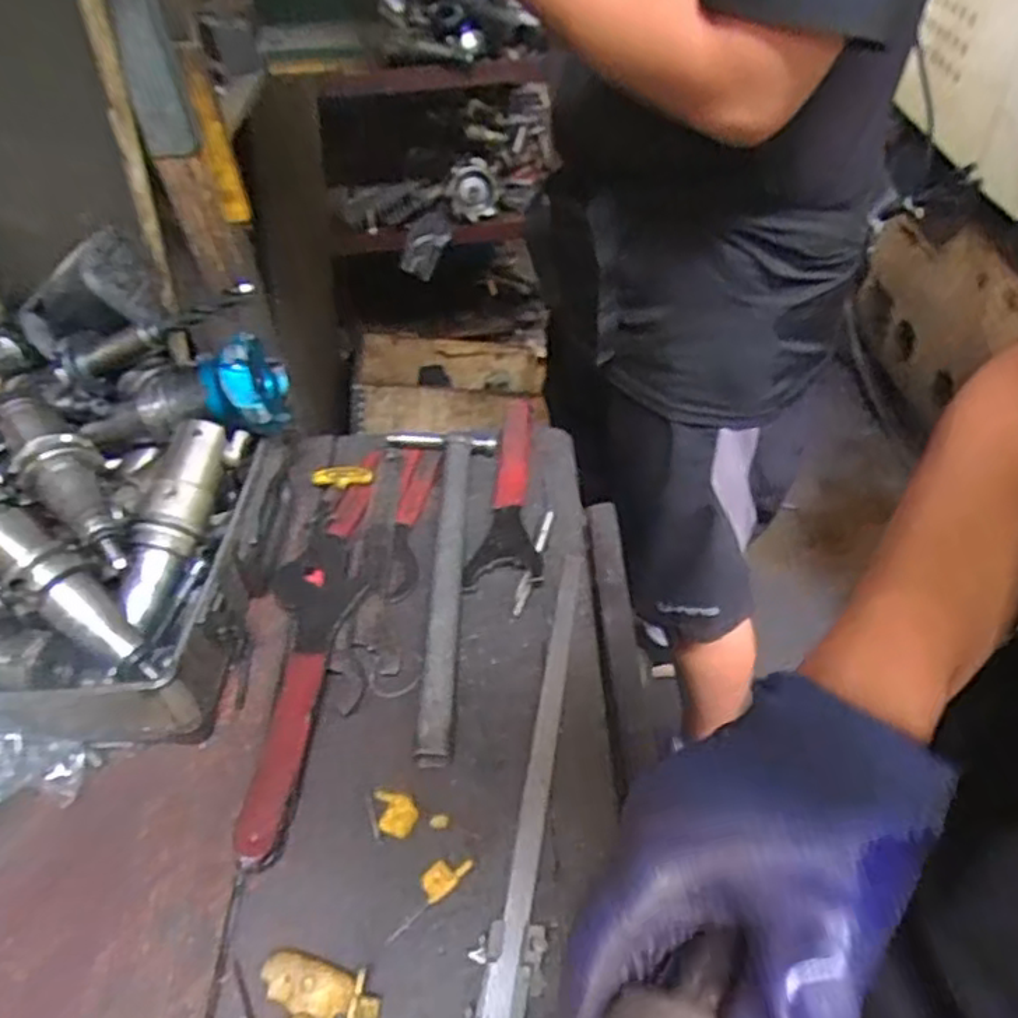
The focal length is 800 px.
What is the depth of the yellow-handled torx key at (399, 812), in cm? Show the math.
Edge pixels: (397, 791), (397, 839)
Actual size parallel to the image plane ≈ 3.1 cm
Size in pixels = 839 − 791 = 48 px
Distance from the camera = focal length × actual size / size in pixels = 800 × 3.1 / 48 = 51.7 cm
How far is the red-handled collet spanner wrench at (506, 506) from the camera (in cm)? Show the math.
Edge pixels: (516, 399), (516, 569)
Actual size parallel to the image plane ≈ 15.6 cm
Size in pixels = 569 − 399 = 170 px
Distance from the camera = focal length × actual size / size in pixels = 800 × 15.6 / 170 = 73.4 cm
